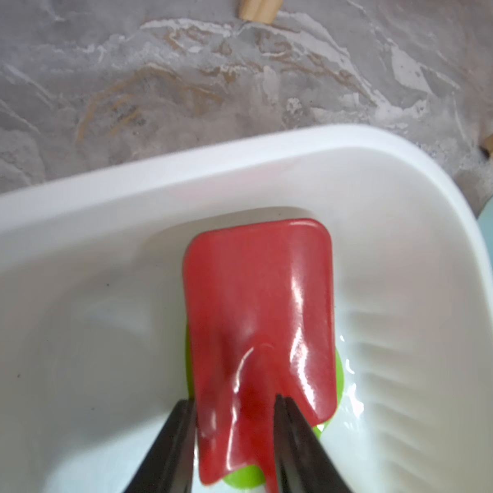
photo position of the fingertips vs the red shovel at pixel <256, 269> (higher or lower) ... lower
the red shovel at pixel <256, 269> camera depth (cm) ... 10
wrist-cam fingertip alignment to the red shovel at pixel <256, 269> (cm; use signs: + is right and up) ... [1, 4]
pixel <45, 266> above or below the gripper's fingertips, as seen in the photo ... above
